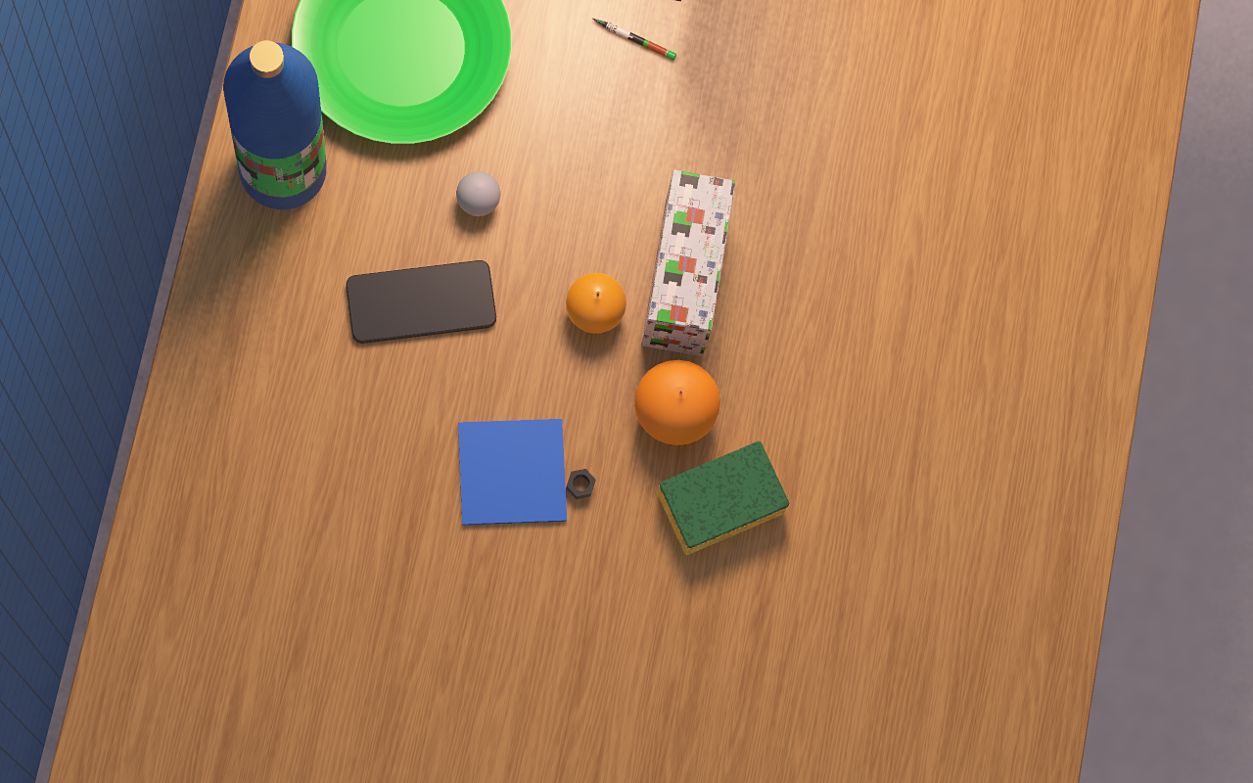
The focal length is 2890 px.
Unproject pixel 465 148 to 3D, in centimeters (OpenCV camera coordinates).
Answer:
(-16.3, -24.6, 292.3)

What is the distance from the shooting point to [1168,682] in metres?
3.778

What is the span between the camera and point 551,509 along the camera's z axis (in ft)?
9.285

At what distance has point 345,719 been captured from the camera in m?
2.770

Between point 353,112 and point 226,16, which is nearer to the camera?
point 353,112

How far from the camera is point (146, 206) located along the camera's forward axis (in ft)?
11.732

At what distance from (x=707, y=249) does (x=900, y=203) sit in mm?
243

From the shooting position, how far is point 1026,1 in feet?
9.858

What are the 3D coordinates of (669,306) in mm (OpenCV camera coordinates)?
(41, -82, 2795)

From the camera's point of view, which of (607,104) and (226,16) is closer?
(607,104)

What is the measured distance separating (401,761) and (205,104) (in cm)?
138.8

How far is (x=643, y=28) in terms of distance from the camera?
9.738ft

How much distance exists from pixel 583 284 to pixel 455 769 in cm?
48.9

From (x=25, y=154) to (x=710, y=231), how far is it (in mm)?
668

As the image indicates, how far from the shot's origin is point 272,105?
264.5 centimetres

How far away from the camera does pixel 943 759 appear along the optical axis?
2.800 meters
